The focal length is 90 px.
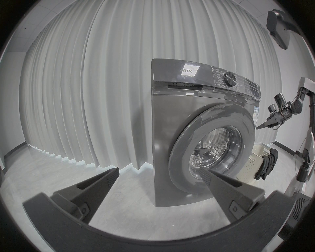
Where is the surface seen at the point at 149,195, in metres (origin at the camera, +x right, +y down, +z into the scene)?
(-0.063, 0.566, 0.571)

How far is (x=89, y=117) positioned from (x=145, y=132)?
1.828 ft

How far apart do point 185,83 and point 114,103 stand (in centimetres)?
60.1

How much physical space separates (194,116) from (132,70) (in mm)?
618

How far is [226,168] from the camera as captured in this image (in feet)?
1.209

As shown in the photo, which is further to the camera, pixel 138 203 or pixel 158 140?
pixel 138 203

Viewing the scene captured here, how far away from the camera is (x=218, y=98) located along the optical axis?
0.268 metres

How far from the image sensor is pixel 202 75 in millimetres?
243

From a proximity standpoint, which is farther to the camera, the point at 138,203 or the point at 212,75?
the point at 138,203

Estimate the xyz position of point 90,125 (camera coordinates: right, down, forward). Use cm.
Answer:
(-63.1, -0.2, 68.3)

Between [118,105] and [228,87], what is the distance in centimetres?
72.7

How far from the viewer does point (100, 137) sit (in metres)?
0.749

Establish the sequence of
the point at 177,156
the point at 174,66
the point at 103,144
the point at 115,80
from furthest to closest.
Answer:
the point at 103,144 → the point at 115,80 → the point at 177,156 → the point at 174,66

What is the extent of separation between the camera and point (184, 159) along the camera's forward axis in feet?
1.026

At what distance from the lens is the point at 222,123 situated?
0.919ft

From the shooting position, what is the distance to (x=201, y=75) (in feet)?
0.798

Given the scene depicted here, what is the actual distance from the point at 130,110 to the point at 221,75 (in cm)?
62.5

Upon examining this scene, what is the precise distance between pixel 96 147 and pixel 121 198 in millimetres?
545

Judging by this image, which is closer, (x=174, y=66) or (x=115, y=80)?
(x=174, y=66)

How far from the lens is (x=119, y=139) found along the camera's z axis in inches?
29.55

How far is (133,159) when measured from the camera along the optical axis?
0.826 metres

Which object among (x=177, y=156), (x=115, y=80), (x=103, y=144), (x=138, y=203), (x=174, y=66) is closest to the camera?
(x=174, y=66)

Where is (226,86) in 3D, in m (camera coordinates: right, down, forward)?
(0.262, -0.149, 0.250)
